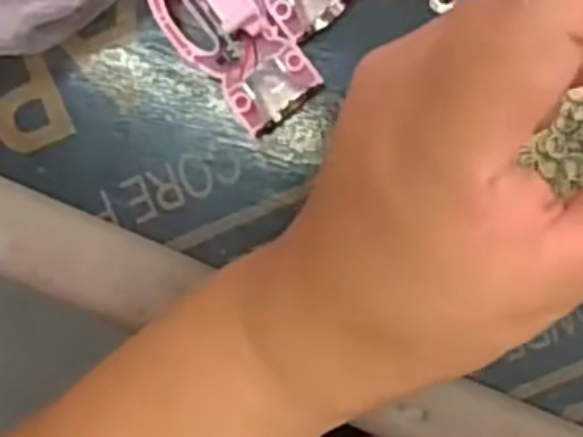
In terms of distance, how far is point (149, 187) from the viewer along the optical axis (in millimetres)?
340

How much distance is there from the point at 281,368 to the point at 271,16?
0.440 feet

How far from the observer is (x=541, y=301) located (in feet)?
0.705

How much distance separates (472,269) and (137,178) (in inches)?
6.60

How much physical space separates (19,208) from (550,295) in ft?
0.647

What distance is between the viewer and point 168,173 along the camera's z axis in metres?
0.340

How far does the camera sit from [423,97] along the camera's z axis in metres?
0.189

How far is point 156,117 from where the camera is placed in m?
0.340

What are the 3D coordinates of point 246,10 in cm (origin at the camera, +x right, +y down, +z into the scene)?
(-1.5, -6.8, 31.6)

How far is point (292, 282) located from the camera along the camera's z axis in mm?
239

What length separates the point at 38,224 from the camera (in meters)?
0.333

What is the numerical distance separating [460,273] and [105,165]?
0.173 metres

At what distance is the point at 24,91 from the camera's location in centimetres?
34.0

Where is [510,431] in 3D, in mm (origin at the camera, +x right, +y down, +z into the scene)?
(79, 77, 331)

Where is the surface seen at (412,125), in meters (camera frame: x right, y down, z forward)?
(0.025, -0.019, 0.192)

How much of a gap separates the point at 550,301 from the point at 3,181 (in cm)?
20.7

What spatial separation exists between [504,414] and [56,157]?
18.6 cm

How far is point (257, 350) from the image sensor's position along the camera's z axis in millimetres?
246
